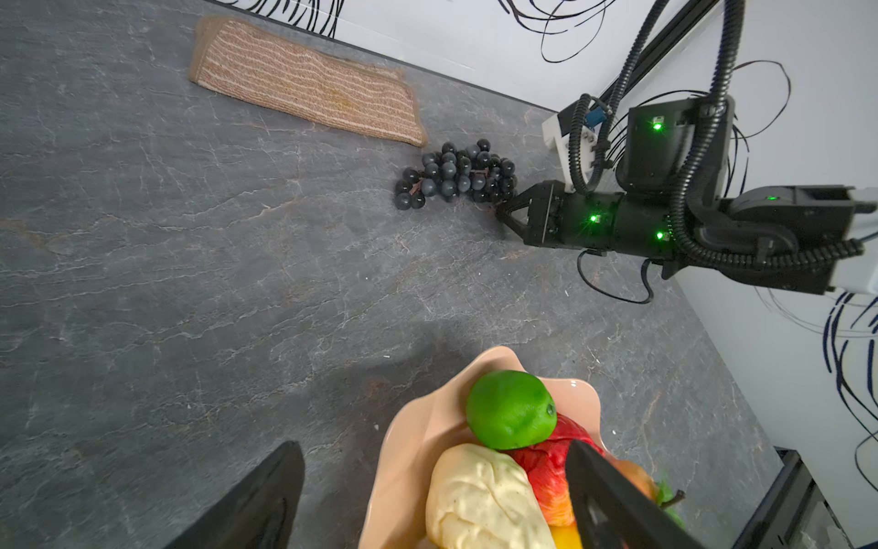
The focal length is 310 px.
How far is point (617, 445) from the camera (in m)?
0.348
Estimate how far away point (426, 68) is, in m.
0.542
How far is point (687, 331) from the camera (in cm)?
53.4
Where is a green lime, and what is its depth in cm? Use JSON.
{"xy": [510, 405], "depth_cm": 19.8}
